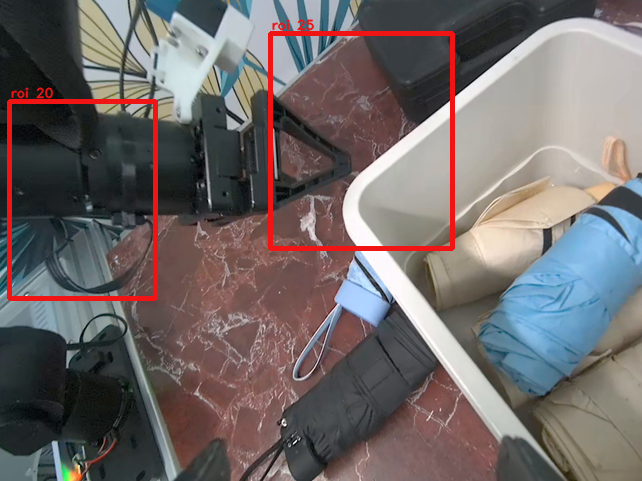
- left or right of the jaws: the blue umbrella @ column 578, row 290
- Should be right.
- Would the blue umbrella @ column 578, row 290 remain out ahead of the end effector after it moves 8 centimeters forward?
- Yes
